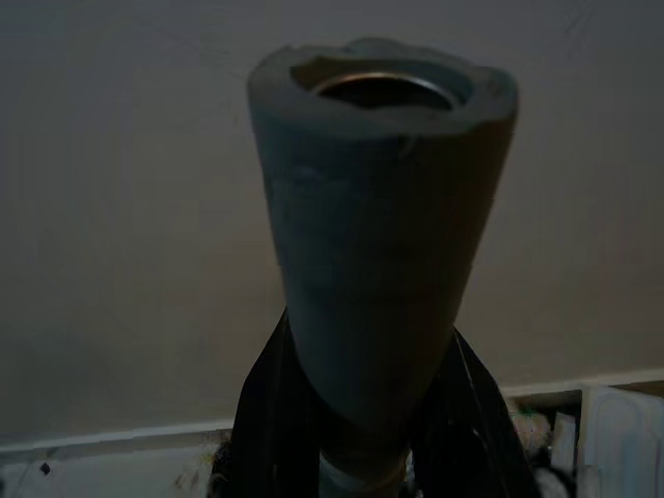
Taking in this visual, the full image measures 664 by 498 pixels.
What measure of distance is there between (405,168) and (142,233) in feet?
1.383

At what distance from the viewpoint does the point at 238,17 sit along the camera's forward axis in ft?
0.866

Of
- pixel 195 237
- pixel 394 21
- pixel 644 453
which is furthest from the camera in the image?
pixel 644 453

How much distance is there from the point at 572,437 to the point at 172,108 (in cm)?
71.9

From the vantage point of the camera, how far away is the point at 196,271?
1.506 ft

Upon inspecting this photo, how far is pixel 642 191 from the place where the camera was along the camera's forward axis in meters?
0.351

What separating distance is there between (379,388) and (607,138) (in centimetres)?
33.7

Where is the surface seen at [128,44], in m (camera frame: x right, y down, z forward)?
(-0.139, -0.138, 0.281)

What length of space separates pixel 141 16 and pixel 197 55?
3.9cm

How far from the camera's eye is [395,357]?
0.197ft

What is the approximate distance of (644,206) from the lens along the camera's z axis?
36.3cm

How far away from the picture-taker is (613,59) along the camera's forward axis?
27.4 centimetres

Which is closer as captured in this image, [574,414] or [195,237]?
[195,237]

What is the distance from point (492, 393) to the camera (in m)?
0.068

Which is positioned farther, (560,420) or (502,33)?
(560,420)

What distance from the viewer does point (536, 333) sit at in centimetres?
51.0

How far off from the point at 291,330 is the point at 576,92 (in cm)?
30.2

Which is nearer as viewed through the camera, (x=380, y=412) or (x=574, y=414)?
(x=380, y=412)

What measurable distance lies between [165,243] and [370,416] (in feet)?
1.324

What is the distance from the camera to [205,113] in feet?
1.042

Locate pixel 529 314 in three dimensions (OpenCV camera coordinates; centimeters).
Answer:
(22.1, 7.5, 48.2)

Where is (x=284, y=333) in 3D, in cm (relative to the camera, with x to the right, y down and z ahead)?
(-0.9, 1.5, 7.4)

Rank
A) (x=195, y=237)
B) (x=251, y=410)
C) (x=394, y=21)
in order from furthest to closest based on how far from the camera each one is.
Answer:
(x=195, y=237) → (x=394, y=21) → (x=251, y=410)
